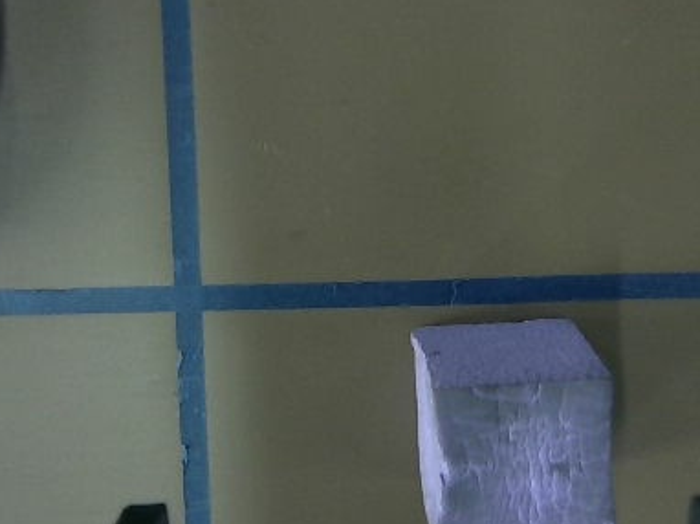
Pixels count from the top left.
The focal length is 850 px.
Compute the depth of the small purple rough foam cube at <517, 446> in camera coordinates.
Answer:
It's roughly 26.4 cm from the lens.
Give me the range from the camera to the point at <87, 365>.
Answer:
Looks like 31.8 cm.
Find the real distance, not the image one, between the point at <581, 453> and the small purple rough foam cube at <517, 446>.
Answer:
Around 2.0 cm.
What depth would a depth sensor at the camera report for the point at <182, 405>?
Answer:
It's 32.2 cm away.
